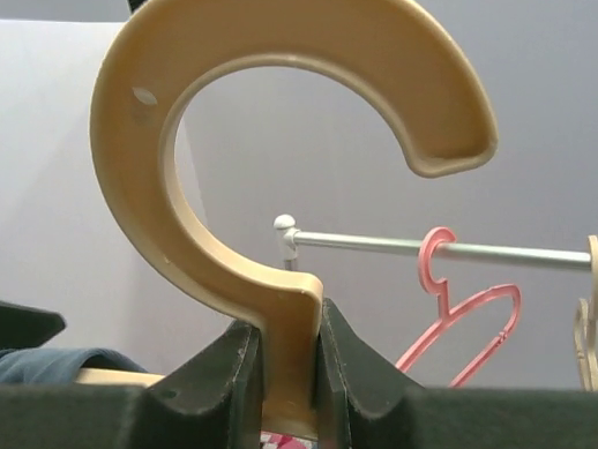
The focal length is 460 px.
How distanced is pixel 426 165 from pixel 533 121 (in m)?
0.679

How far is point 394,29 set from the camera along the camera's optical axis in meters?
0.075

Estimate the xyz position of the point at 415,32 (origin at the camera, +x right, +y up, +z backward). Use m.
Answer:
(0.019, 0.031, -0.075)

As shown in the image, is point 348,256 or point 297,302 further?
point 348,256

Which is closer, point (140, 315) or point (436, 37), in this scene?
point (436, 37)

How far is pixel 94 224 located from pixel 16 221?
142 millimetres

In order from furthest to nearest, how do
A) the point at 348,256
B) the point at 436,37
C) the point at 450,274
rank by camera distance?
the point at 348,256
the point at 450,274
the point at 436,37

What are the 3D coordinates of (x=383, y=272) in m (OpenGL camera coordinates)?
(0.162, -0.093, -0.864)

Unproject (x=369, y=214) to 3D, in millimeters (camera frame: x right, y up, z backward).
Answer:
(133, 19, -857)

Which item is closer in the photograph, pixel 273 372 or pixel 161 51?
pixel 161 51

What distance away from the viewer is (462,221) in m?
0.765

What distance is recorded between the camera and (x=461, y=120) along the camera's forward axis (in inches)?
3.16

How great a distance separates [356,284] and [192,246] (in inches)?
32.73

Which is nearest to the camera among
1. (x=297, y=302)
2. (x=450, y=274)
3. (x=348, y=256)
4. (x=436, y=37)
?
(x=436, y=37)

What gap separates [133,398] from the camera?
0.108 feet

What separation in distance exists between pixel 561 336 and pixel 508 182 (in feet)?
0.840

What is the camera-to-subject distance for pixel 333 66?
0.264 feet

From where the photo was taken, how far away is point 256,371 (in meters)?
0.084

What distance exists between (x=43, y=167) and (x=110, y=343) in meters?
0.369

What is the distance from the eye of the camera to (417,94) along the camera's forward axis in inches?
3.14

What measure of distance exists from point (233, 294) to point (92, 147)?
1.73 inches

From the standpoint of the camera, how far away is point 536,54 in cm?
64.6

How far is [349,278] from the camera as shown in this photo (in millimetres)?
919
